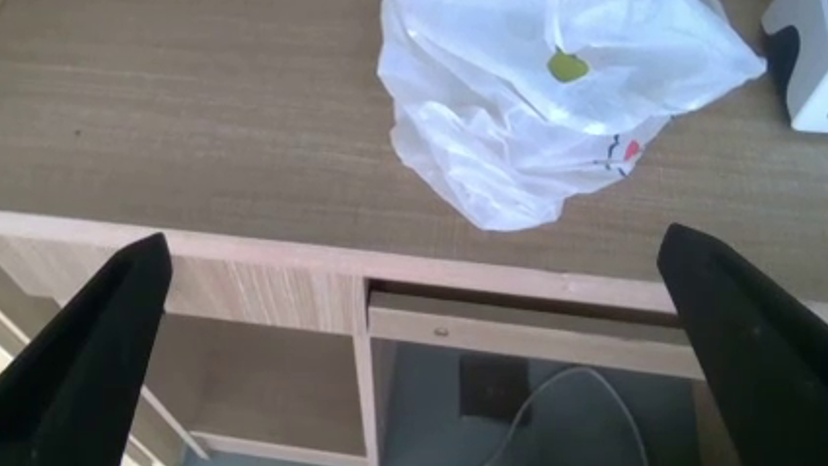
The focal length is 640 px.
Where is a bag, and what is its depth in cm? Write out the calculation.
Position in the image: (558, 43)
Edge pixels: (378, 73), (762, 73)
Span in the image = 762 - 378 = 384 px
Real span ≈ 19.2 cm
Depth = focal length * real span / span in the image = 640 * 19.2 / 384 = 32.0 cm
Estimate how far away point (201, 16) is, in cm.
47.5
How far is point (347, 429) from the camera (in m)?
0.893
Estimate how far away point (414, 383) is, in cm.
103.6
